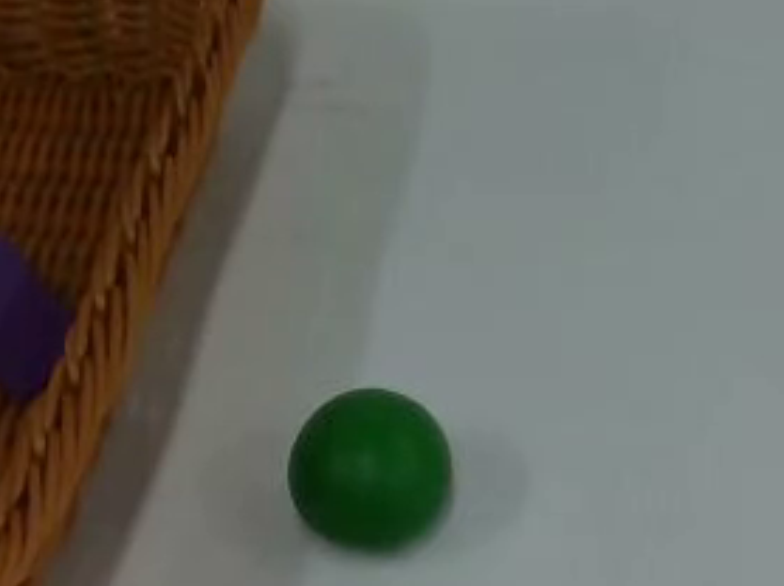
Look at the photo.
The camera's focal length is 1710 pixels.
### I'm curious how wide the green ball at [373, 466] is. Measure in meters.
0.043 metres.

